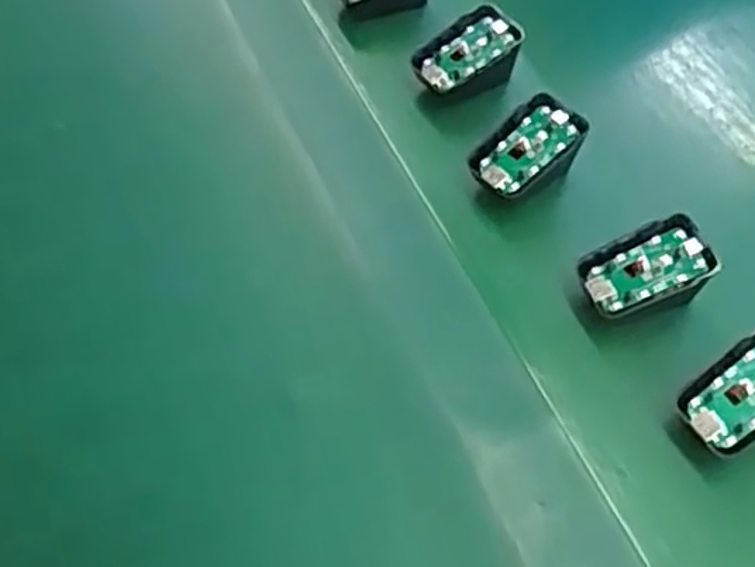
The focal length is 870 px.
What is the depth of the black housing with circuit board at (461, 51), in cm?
57.1
